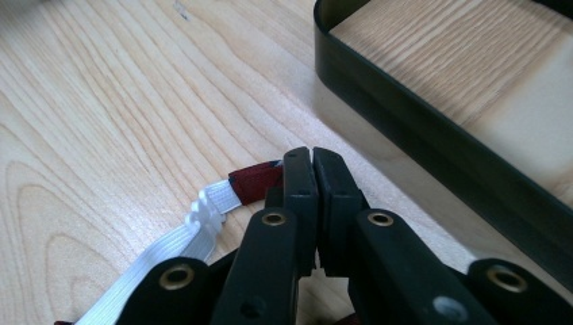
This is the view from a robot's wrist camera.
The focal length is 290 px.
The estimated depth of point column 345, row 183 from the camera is 8.1 cm.
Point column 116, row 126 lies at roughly 13.4 cm from the camera.
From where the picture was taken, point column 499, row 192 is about 9.2 cm away.
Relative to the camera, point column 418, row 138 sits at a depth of 10.6 cm.
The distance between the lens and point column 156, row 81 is 14.3 cm.
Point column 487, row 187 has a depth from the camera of 9.4 cm.
